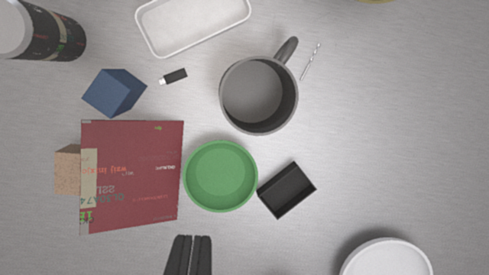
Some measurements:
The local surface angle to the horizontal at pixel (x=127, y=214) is 29 degrees.
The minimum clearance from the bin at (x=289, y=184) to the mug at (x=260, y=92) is 66 mm.
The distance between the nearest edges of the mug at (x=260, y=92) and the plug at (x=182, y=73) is 40 mm.
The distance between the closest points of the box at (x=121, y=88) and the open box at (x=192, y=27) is 37 mm.
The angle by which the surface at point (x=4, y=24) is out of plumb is 90 degrees.
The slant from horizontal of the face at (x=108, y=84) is 0 degrees.
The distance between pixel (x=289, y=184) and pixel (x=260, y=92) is 132 mm.
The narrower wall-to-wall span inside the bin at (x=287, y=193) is 39 mm.
